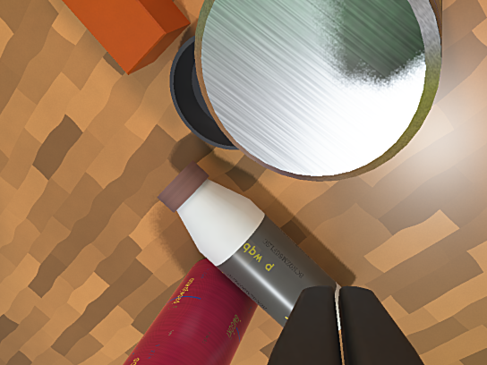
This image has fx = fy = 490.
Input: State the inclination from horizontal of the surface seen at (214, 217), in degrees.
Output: Roughly 40°.
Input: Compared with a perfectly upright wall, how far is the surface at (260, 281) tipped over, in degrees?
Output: Roughly 78°.
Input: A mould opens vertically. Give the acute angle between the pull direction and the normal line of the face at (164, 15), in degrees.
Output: Roughly 90°.
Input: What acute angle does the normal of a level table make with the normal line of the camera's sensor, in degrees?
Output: Roughly 34°.
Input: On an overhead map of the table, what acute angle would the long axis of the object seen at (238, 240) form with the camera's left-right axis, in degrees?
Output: Roughly 41°.
